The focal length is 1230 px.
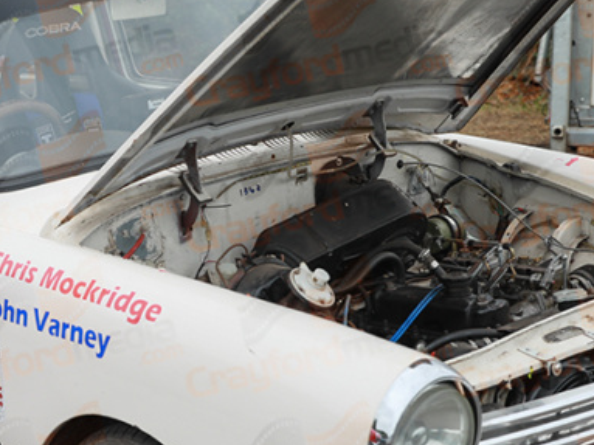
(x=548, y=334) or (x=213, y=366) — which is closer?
(x=213, y=366)

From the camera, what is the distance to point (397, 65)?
379cm

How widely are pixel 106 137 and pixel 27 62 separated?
1.01ft

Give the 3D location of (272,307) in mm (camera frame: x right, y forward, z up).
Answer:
(-55, 2681, -185)

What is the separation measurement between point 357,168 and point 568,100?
3.35 meters

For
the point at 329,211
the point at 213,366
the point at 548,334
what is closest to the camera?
the point at 213,366

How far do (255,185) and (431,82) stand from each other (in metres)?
0.75

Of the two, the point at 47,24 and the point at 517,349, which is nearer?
the point at 517,349

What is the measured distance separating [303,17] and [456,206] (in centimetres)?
134

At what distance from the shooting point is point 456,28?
3.77m

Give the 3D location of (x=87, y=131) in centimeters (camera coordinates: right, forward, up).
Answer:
(-60, 348, 26)

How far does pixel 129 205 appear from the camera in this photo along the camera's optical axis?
130 inches

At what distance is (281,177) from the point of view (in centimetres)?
376

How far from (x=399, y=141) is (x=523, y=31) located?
1.71 feet

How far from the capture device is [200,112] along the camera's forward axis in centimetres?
315

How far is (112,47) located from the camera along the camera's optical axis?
3.66 meters

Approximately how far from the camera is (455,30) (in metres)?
3.77

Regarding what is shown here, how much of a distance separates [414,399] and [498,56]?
77.0 inches

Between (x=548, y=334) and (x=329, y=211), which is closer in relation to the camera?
(x=548, y=334)

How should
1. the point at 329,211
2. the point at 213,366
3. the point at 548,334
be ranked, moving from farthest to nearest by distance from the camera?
1. the point at 329,211
2. the point at 548,334
3. the point at 213,366

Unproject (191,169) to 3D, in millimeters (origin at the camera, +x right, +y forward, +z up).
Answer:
(-288, 3356, 144)

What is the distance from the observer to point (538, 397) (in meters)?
3.00

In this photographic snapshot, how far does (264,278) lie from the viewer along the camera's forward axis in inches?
131
